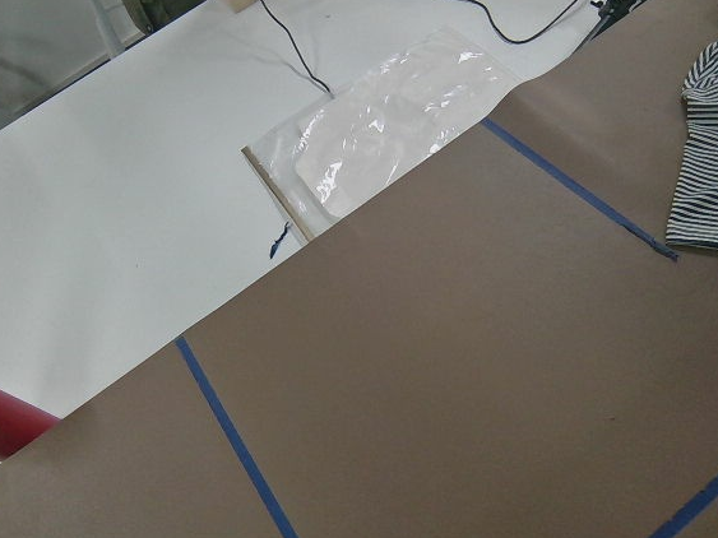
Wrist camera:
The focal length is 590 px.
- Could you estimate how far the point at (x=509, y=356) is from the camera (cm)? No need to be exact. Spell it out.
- fifty-one centimetres
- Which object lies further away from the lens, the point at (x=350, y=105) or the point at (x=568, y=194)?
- the point at (x=350, y=105)
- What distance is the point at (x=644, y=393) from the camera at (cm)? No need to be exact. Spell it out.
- forty-seven centimetres
